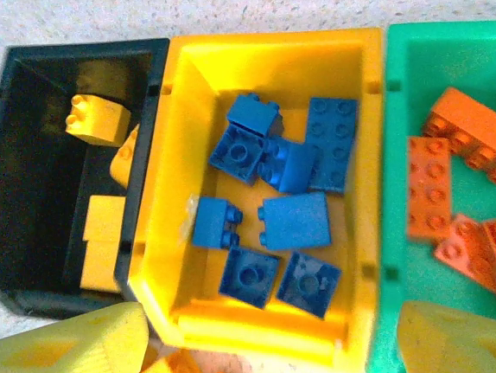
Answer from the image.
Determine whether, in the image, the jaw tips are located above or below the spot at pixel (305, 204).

below

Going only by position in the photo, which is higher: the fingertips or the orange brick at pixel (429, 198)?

the orange brick at pixel (429, 198)

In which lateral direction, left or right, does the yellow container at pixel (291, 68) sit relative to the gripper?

right

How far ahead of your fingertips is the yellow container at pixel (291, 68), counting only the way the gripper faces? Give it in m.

approx. 0.139 metres

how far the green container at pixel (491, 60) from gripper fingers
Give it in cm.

approx. 16.9 centimetres

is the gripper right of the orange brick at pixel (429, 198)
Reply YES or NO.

NO

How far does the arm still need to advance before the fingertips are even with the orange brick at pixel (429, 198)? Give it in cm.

approx. 10.6 centimetres

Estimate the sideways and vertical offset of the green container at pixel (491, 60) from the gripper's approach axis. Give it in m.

0.111 metres right; 0.058 metres up

